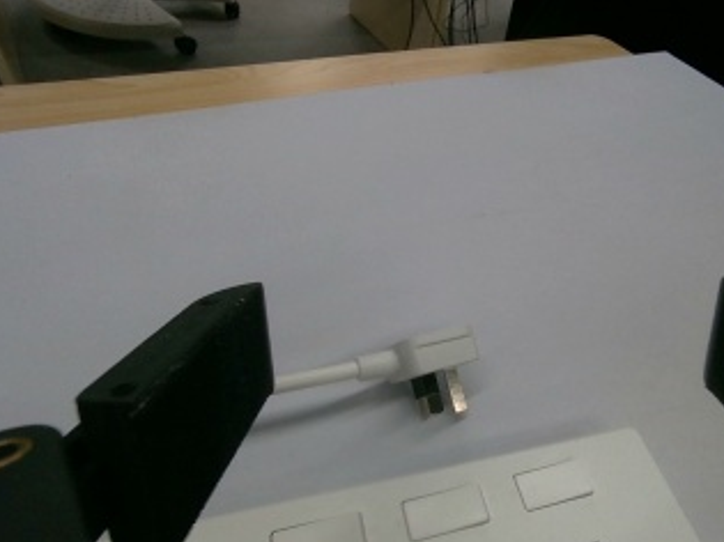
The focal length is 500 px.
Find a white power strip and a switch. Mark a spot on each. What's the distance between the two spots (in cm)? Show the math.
White power strip: pixel (573, 494), depth ≈ 18.7 cm
Switch: pixel (449, 510), depth ≈ 17.5 cm
Offset across the image ≈ 4.7 cm
Depth offset = 18.7 - 17.5 = 1.2 cm
Distance = √(offset across the image² + depth offset²) = √(4.7² + 1.2²) = 4.9 cm
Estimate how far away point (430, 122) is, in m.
0.404
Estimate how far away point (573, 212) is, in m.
0.357
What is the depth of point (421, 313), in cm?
26.9
